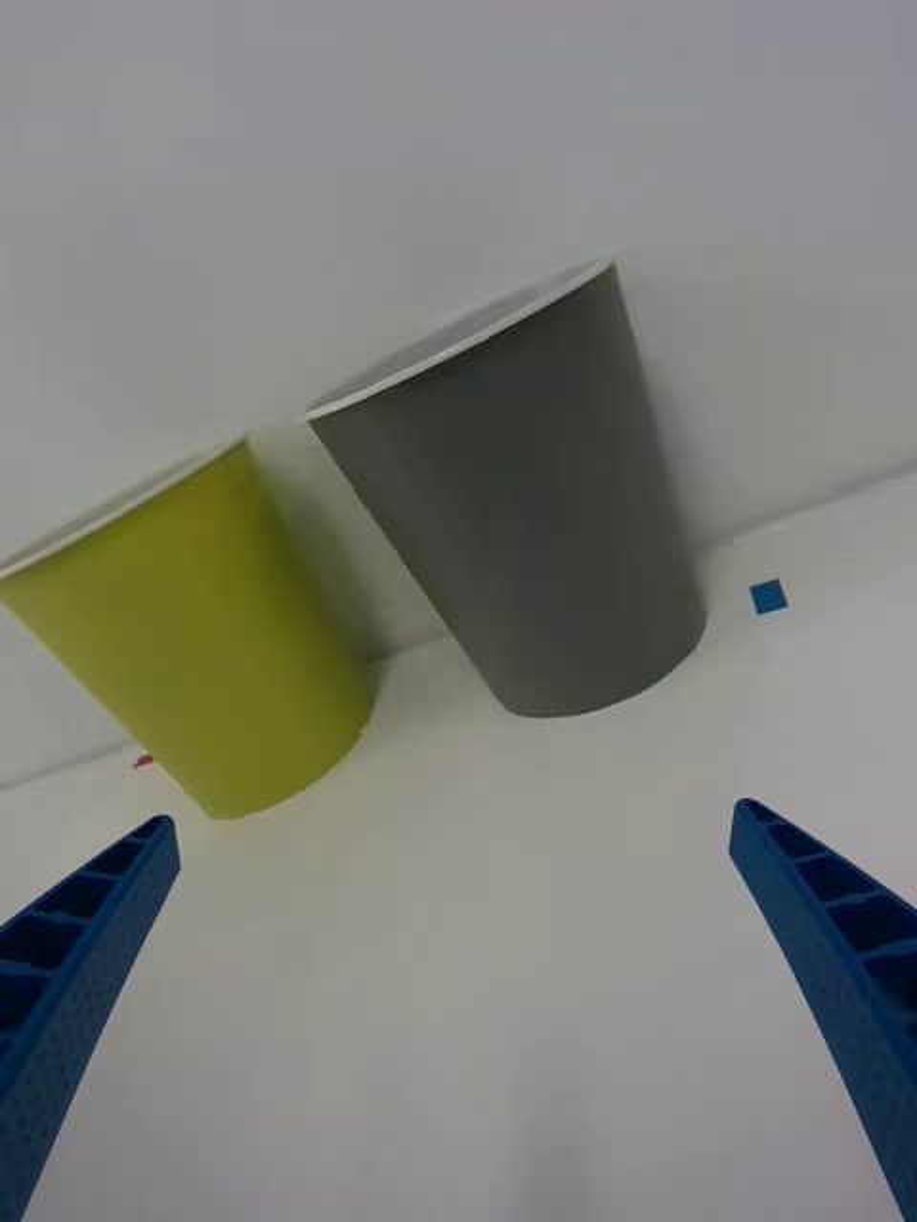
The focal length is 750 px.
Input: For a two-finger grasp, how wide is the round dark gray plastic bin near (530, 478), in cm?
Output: 15.8cm
